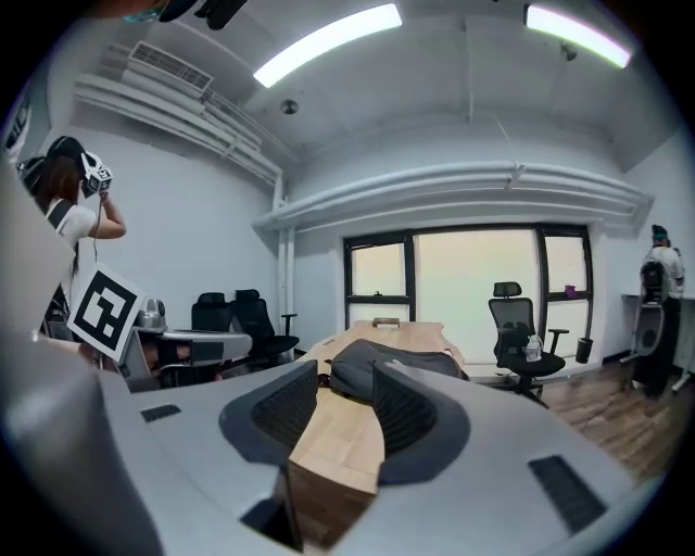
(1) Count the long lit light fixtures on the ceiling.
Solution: Two
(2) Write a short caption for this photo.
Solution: Gripper over a wooden table in an office
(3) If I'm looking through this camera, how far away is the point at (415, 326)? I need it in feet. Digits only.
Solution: 4.0
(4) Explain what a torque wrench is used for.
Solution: A torque wrench is used to tighten a bolt or nut to a set torque.
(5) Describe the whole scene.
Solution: A gripper with two dark, ribbed fingers reaches toward a light wooden table with a dark grey fabric item on it. Black office chairs stand around a white room with pipes along the walls and a large window at the back. One person stands at the left edge and another, wearing a backpack, stands at the right.
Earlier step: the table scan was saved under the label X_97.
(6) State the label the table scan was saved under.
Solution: X_97
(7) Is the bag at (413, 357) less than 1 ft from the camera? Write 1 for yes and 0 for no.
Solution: 0
